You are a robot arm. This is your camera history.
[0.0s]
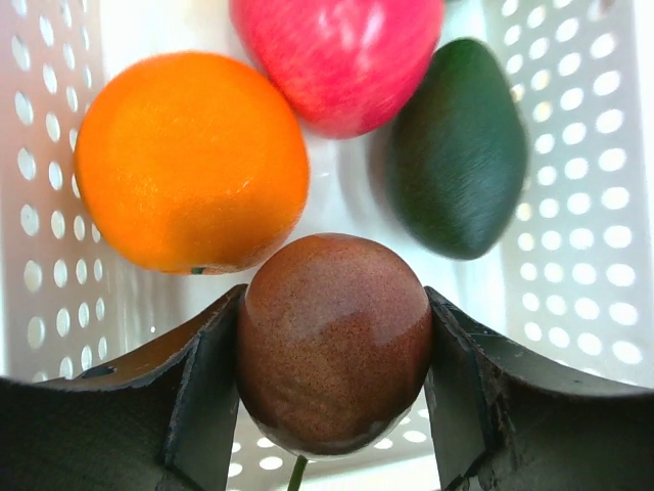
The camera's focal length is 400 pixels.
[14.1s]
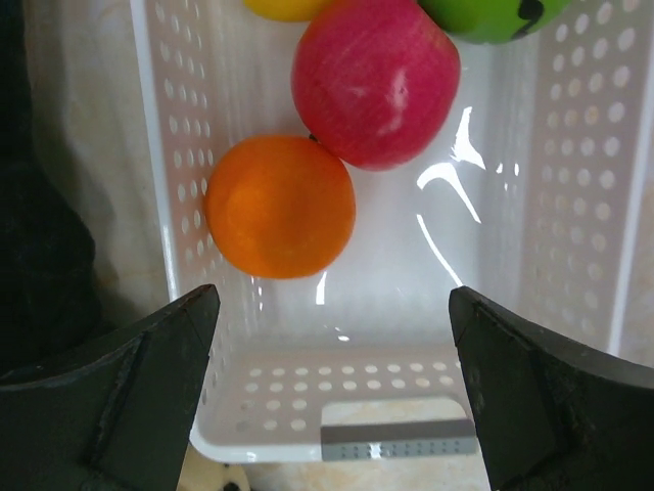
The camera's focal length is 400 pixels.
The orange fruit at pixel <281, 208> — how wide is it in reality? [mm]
75
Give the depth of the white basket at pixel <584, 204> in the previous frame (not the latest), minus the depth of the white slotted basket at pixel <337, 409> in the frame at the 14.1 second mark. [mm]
-57
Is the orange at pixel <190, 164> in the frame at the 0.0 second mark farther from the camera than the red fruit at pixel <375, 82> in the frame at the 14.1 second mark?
no
